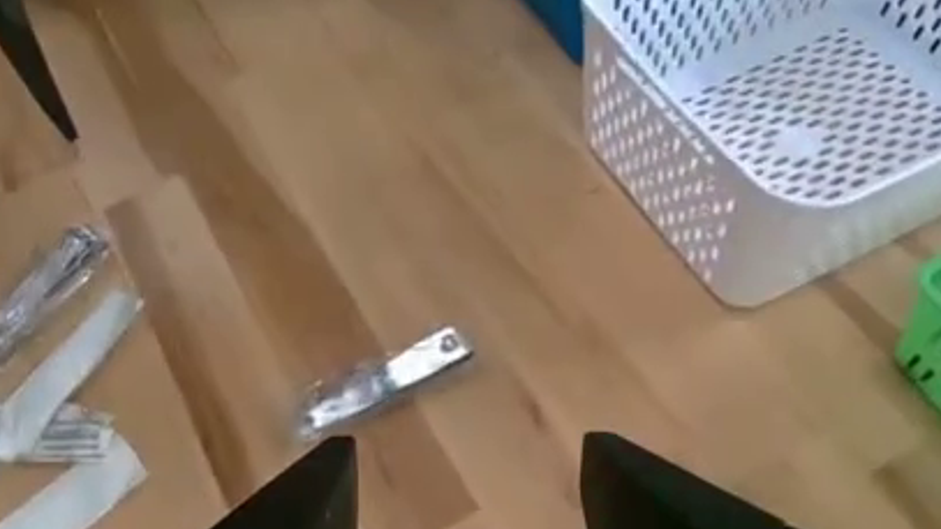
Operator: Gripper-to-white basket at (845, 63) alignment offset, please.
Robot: Right: 21.1 centimeters, up: 5.1 centimeters
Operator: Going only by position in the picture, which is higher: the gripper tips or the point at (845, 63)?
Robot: The point at (845, 63)
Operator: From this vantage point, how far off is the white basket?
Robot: Roughly 37.9 centimeters
